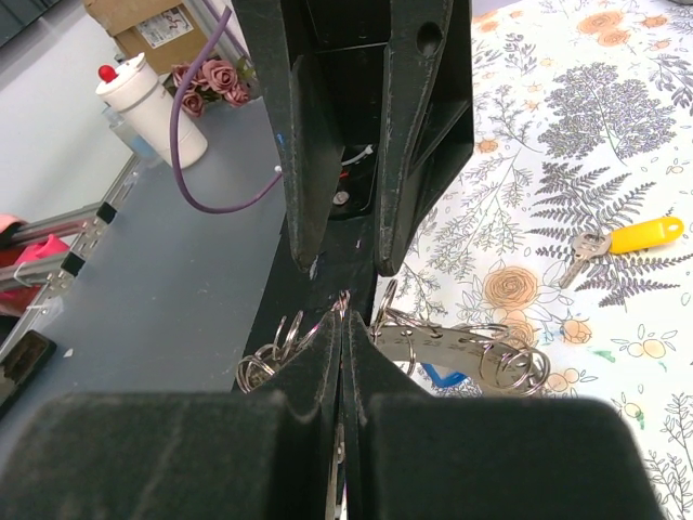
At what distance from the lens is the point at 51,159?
2.11 meters

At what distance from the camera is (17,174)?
196.5 centimetres

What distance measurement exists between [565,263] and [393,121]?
0.23 metres

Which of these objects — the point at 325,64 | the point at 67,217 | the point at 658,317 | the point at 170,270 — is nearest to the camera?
the point at 325,64

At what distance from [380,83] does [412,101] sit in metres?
0.04

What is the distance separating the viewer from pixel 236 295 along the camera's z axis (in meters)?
0.46

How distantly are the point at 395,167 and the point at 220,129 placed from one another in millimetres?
678

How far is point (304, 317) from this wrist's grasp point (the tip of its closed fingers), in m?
0.25

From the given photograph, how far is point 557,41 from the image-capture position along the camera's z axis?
1.604 feet

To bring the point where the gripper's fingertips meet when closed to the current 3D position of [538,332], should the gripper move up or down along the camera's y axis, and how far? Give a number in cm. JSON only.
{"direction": "down", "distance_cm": 2.8}

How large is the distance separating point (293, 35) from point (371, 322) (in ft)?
0.82

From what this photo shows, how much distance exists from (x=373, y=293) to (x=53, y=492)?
35.7 centimetres

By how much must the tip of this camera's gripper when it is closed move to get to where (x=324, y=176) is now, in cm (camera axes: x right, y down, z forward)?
(-0.8, -5.6, 2.9)

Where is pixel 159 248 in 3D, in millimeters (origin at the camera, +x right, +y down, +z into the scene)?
(-262, -23, 592)

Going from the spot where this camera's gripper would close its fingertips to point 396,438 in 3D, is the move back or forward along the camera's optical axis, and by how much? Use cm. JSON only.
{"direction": "back", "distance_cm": 11.8}

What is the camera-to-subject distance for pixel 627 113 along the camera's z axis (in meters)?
0.38

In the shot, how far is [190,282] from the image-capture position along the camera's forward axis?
51.4cm

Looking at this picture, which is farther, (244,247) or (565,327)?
(244,247)

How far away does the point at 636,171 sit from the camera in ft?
1.12

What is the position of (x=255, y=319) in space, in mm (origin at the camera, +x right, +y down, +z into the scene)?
(-92, 54, 425)

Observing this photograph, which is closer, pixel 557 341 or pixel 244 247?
pixel 557 341

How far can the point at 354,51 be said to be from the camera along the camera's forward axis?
0.17 metres

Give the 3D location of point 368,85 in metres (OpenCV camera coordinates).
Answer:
(0.009, -0.077, 0.181)

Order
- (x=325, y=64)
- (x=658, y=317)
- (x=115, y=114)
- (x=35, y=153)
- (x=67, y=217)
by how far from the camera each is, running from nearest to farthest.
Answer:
(x=325, y=64)
(x=658, y=317)
(x=115, y=114)
(x=67, y=217)
(x=35, y=153)

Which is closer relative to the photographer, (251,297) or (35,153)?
(251,297)

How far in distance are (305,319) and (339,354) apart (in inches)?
11.78

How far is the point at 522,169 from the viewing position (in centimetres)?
39.4
